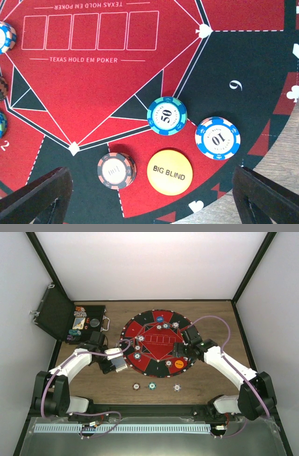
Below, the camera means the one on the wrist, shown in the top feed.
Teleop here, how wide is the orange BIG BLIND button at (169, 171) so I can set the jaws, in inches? 1.9 inches
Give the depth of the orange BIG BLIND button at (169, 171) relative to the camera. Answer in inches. 7.7 inches
